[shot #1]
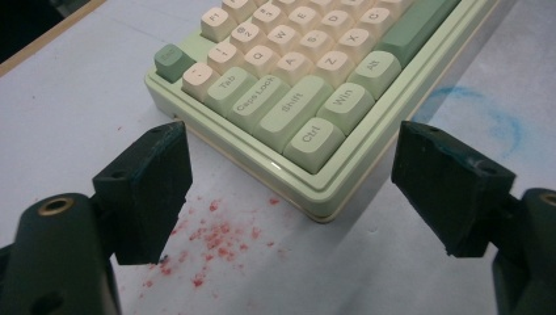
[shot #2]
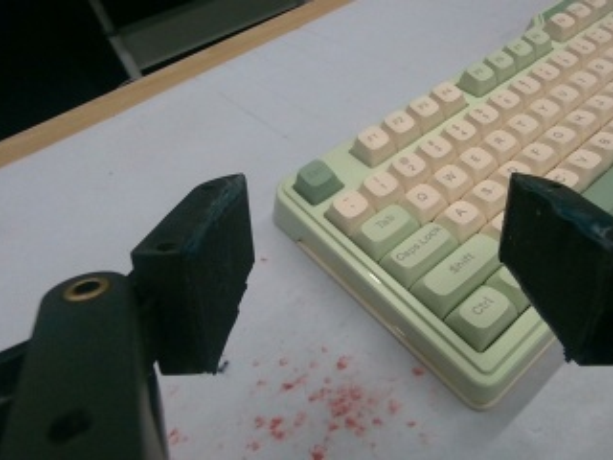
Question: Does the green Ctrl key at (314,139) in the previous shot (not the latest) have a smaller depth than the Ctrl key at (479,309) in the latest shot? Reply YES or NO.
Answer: YES

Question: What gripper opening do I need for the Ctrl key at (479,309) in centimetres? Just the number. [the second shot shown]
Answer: 2.3

